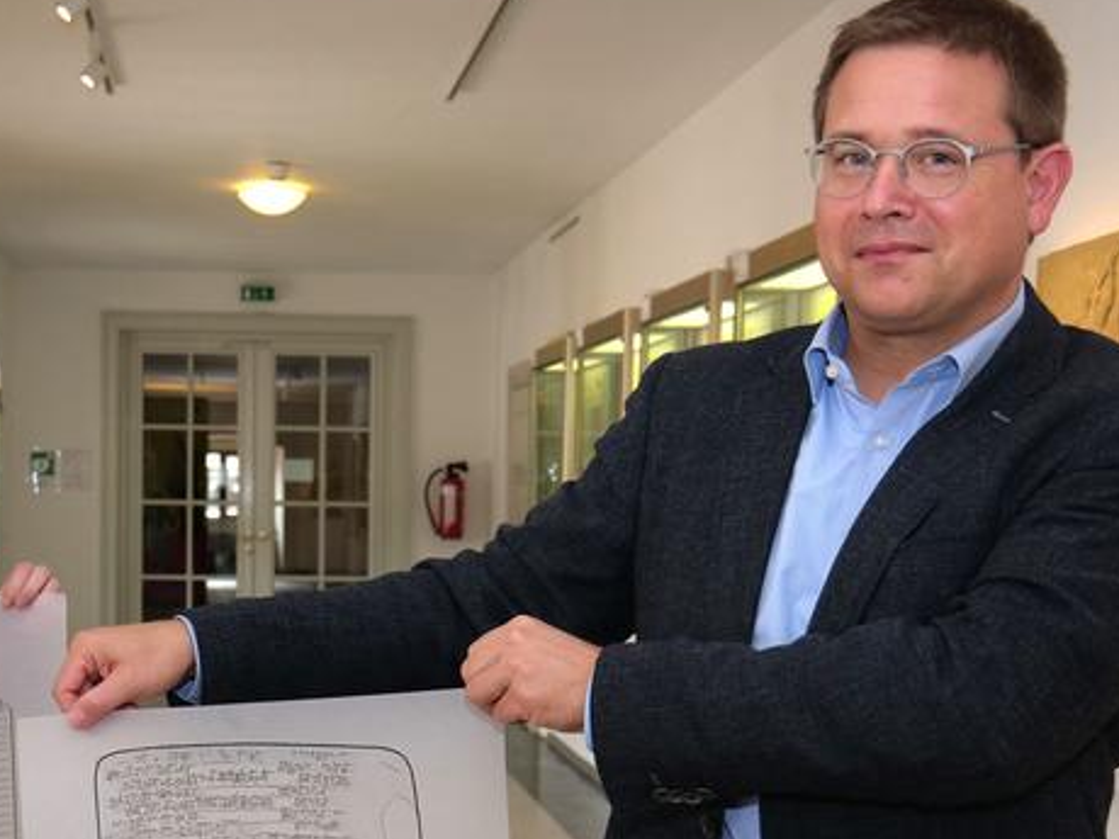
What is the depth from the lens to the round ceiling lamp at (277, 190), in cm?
865.6
